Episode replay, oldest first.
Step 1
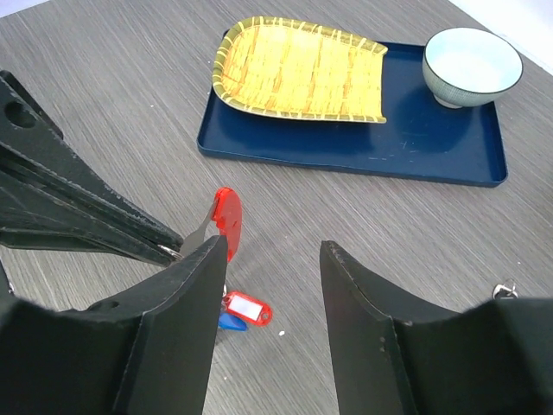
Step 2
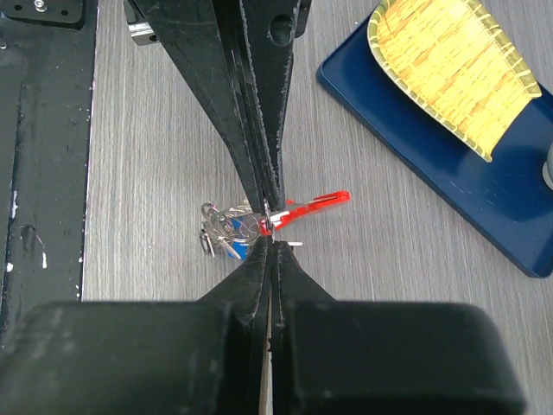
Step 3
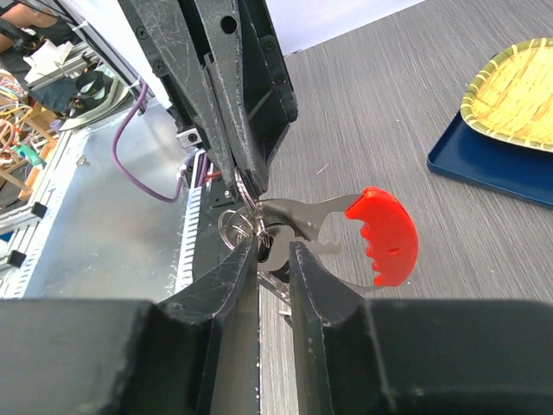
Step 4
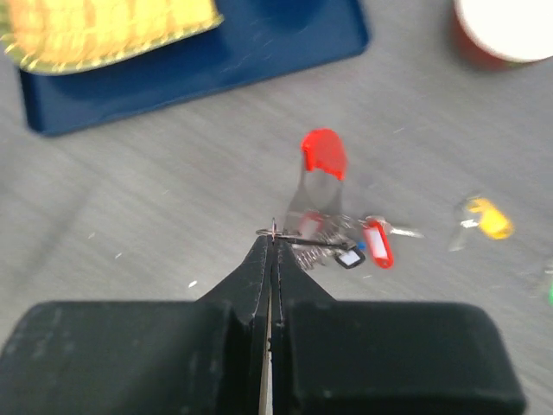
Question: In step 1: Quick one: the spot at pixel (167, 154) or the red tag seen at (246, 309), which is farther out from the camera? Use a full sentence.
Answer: Checking the red tag seen at (246, 309) against the spot at pixel (167, 154), the farther from the camera turns out to be the spot at pixel (167, 154).

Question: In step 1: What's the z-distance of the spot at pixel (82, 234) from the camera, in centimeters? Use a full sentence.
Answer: The camera sees the spot at pixel (82, 234) at a depth of 12.9 centimeters.

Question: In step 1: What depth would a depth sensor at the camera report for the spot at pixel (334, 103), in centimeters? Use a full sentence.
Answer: The distance from the camera to the spot at pixel (334, 103) comes out to 40.6 centimeters.

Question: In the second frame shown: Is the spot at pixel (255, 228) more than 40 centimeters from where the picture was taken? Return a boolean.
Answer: False

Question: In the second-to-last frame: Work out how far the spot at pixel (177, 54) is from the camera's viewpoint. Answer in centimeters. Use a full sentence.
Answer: The distance from the camera to the spot at pixel (177, 54) comes out to 15.6 centimeters.

